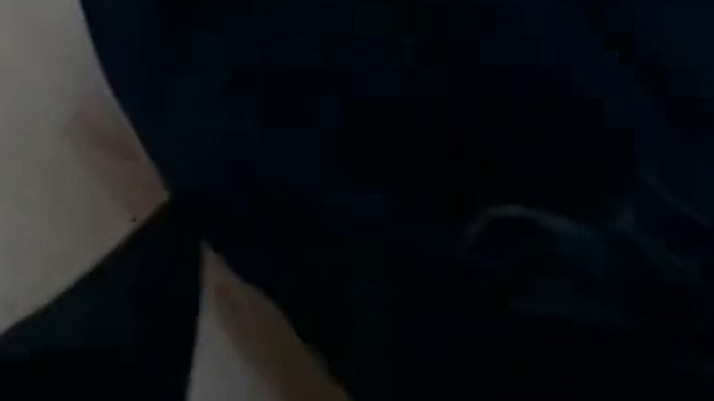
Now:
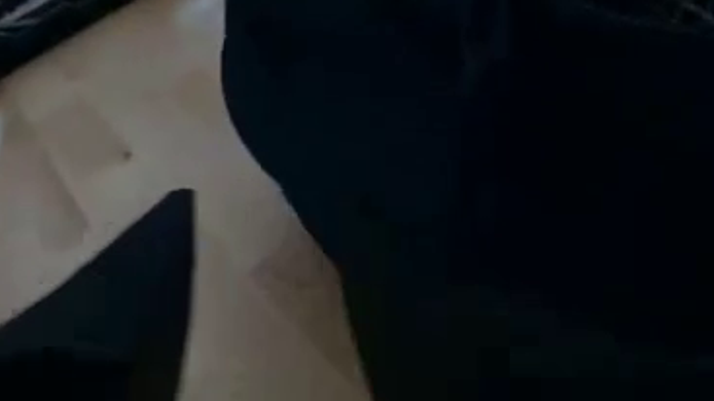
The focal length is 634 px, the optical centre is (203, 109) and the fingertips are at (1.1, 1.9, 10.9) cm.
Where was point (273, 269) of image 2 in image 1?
[93, 137]
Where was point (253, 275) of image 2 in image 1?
[64, 132]
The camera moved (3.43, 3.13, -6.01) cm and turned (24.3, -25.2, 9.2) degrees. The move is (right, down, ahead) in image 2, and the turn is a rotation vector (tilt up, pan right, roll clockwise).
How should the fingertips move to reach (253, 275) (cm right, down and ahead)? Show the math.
Same point in image 1: (64, 132)
Lens distortion: small
Without the rotation = (64, 132) rotated by (-24.3, 25.2, -9.2) degrees = (382, 429)
Shift in y = 429 - 275 = 154 px
Pixels from centre = 429 - 109 = 320 px
Depth = (focal length * move down - pixels from centre * move ahead) / shift = (634 * 3.13 - 320 * (-6.01)) / 154 = (1984.42 - (-1923.2)) / 154 = 3907.62 / 154 = 25.4 cm
Right of the camera = (x - centre x) * depth / focal length = (253 - 203) * 25.4 / 634 = 2.0 cm
Down from the camera = (y - centre y) * depth / focal length = (275 - 109) * 25.4 / 634 = 6.7 cm
From the fingertips = (right, down, depth) - fingertips = (2.0, 6.7, 25.4) - (1.1, 1.9, 10.9) = (0.9, 4.8, 14.5) cm
Between the fingers? no
